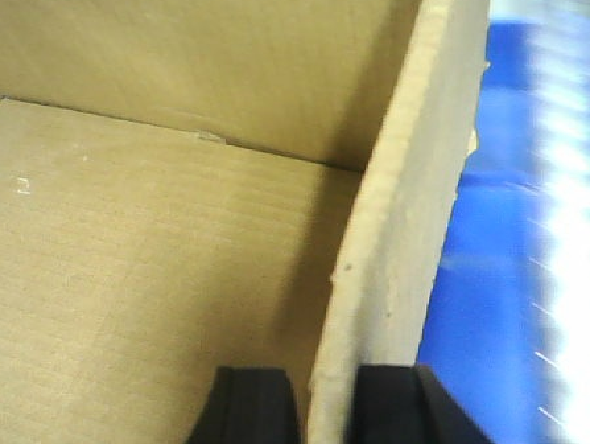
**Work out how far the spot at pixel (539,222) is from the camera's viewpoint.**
Approximately 16.2 inches.

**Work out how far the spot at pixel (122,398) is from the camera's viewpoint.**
Approximately 11.6 inches.

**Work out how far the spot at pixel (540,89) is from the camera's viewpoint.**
Approximately 19.4 inches.

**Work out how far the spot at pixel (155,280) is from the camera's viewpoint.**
Approximately 12.7 inches.

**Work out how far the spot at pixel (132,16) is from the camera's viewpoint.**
Approximately 12.2 inches.

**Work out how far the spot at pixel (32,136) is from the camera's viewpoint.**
Approximately 15.4 inches.

